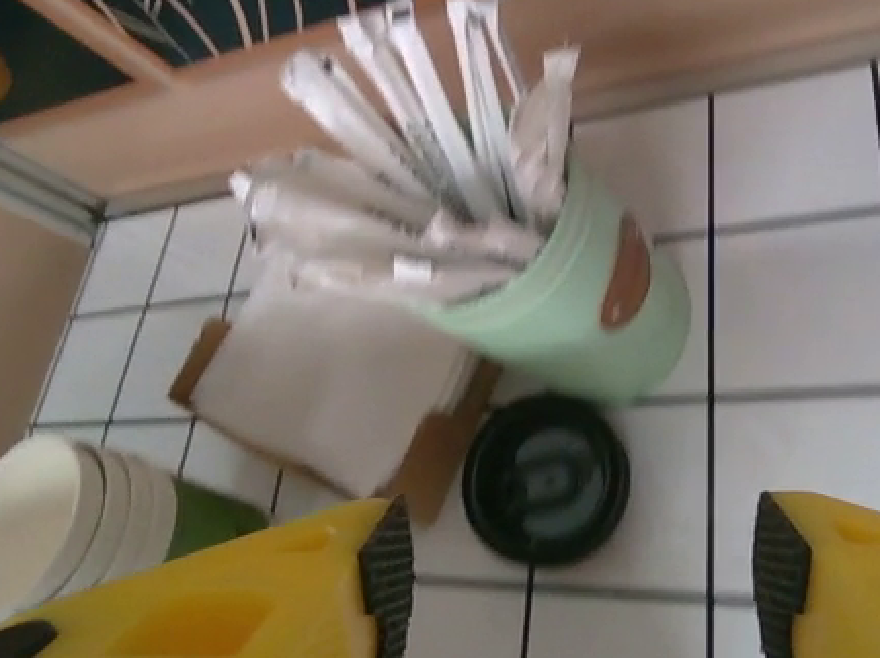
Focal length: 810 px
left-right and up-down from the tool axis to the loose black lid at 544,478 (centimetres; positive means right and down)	-1.3, 24.0
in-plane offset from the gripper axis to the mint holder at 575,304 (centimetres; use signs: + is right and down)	0.2, 11.6
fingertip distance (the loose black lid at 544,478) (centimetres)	36.0
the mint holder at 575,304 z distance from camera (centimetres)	36.4
